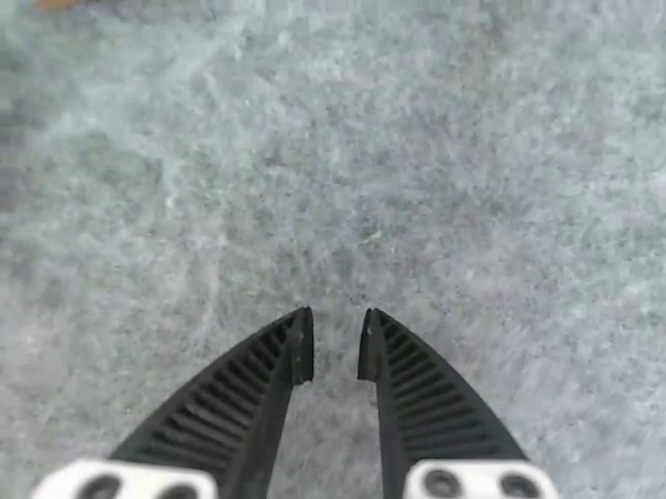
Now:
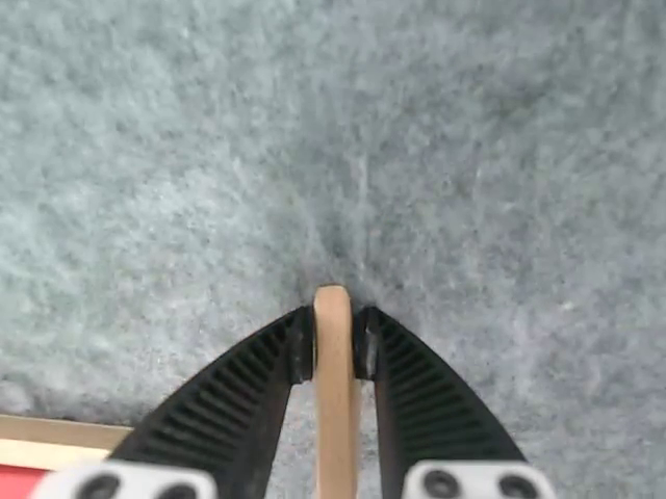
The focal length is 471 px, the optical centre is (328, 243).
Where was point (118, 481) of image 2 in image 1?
on the gripper
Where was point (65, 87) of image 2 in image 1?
out of view
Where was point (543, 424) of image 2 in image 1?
[348, 25]
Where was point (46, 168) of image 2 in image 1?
out of view
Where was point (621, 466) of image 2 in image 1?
[436, 86]
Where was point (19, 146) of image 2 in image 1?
out of view
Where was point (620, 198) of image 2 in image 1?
out of view
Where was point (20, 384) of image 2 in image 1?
out of view
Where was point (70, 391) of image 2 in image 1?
out of view
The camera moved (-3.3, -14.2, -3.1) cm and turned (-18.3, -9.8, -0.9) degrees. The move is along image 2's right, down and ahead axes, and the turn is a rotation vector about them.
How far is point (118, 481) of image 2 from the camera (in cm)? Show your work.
Same point in image 1: it moves with the camera, so can't triangulate
Depth by eye ~ 7.2 cm
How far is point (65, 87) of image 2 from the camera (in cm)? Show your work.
Same point in image 1: out of view, so can't triangulate
Depth by eye ~ 10.3 cm
